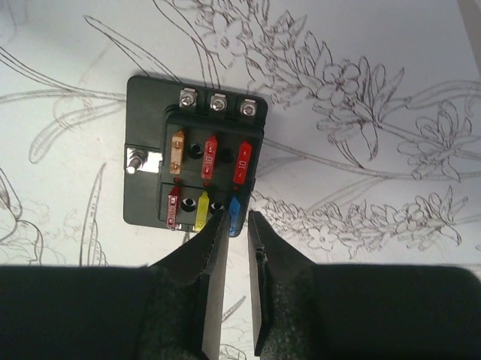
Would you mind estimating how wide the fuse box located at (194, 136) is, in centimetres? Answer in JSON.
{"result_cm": 7.0}
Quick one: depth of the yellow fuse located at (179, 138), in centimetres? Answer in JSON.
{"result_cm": 14.0}
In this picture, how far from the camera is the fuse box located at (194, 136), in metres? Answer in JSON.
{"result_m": 0.145}
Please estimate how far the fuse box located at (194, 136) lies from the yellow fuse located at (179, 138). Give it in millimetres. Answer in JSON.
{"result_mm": 8}
